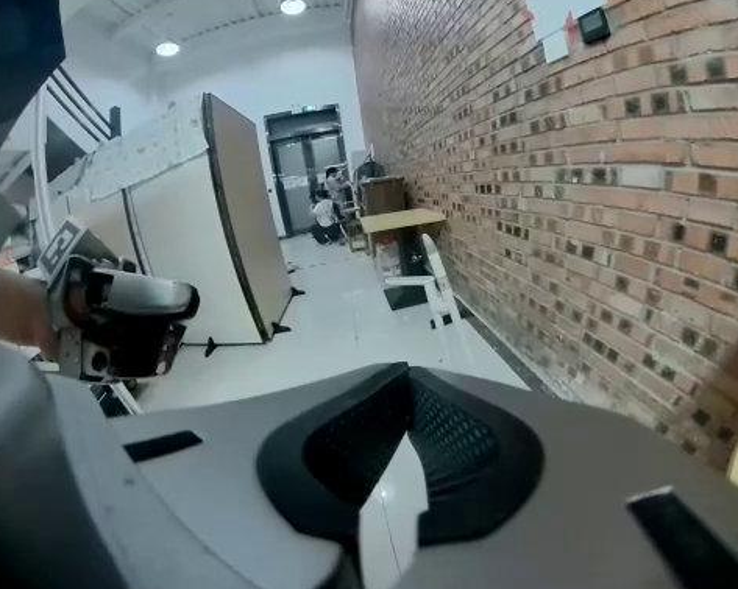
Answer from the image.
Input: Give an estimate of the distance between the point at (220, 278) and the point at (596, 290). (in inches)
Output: 79.8 in
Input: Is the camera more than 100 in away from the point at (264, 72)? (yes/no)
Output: Yes
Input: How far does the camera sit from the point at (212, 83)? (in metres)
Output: 4.089 m
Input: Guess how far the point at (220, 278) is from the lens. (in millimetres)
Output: 1569 mm
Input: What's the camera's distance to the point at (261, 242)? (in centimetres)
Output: 191.2 cm
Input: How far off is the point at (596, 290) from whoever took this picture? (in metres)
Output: 0.529 m
